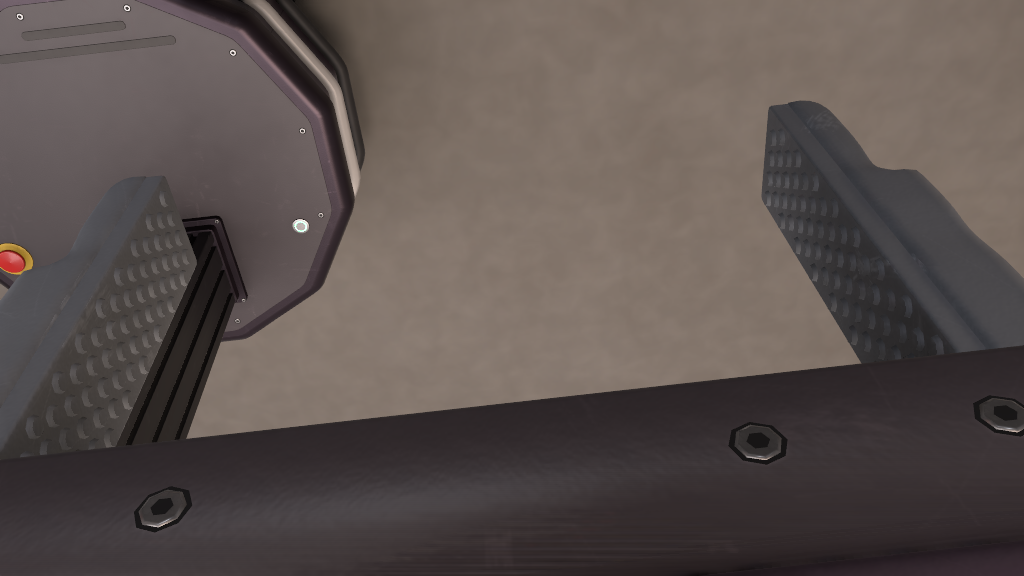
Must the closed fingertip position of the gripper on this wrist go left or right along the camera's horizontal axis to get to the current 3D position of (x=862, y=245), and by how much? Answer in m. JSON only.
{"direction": "right", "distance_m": 0.057}

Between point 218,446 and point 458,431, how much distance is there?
22 millimetres

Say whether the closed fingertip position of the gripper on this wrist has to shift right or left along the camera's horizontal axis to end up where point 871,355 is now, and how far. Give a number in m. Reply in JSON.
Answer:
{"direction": "right", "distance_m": 0.059}

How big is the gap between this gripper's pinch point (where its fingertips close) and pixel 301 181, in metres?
0.941

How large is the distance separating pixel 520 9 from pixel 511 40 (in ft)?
0.152

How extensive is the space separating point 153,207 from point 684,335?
147.7 centimetres

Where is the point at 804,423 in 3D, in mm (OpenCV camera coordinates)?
(25, 12, 73)

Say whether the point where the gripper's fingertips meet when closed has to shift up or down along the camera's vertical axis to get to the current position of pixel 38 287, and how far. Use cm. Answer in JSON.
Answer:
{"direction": "down", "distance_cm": 1.9}

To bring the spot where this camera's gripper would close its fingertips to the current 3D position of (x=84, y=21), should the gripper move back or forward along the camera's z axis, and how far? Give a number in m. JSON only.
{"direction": "forward", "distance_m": 0.773}

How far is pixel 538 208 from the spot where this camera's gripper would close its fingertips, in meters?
1.245

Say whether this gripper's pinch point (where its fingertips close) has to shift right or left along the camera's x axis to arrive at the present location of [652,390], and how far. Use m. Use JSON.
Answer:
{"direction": "right", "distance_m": 0.020}

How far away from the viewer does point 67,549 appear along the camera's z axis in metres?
0.070

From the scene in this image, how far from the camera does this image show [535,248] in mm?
1446

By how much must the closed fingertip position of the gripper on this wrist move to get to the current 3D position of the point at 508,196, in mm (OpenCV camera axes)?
(2, -129, 1223)

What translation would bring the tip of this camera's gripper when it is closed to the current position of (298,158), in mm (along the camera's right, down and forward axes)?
(-253, -139, 881)

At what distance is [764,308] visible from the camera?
1.548 meters

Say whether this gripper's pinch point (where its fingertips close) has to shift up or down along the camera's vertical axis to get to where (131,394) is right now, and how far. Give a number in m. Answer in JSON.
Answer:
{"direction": "down", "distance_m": 0.036}

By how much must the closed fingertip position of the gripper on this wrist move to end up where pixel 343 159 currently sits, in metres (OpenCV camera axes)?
(-0.203, -0.141, 0.903)

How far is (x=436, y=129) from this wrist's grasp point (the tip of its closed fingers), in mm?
1176

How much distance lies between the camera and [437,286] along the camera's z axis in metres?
1.479
